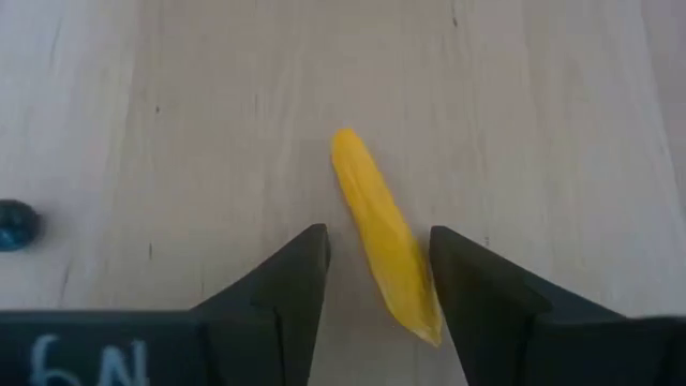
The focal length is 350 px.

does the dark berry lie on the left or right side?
left
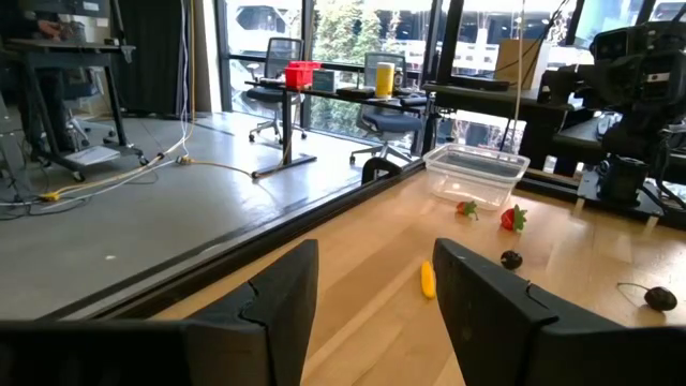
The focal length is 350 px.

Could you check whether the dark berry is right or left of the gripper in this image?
right
